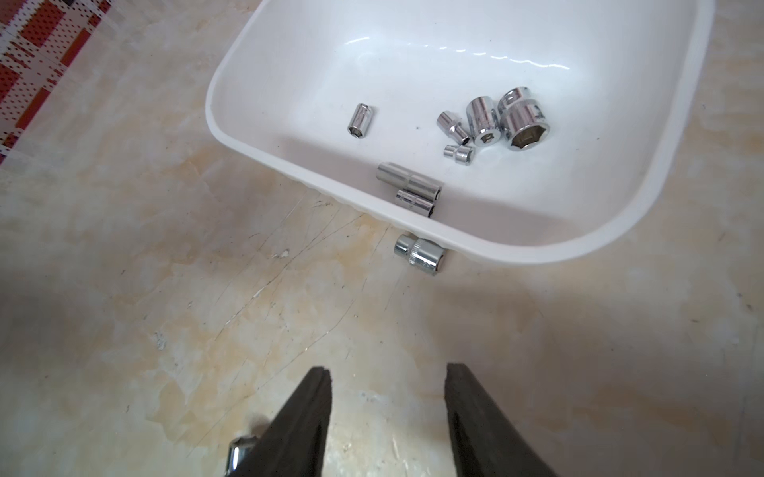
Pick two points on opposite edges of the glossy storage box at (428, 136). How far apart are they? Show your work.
Real size ≈ 22.0 cm
Opposite edges: (214, 136), (681, 136)
Apparent size = 681 - 214 = 467 px
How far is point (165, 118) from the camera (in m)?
0.302
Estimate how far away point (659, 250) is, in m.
0.143
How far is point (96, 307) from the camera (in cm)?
24.0
